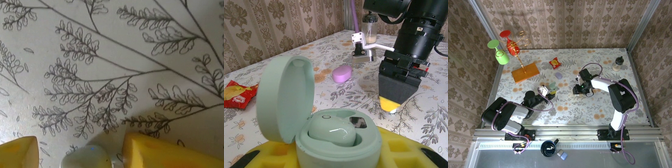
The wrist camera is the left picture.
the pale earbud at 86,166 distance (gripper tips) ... 7 millimetres
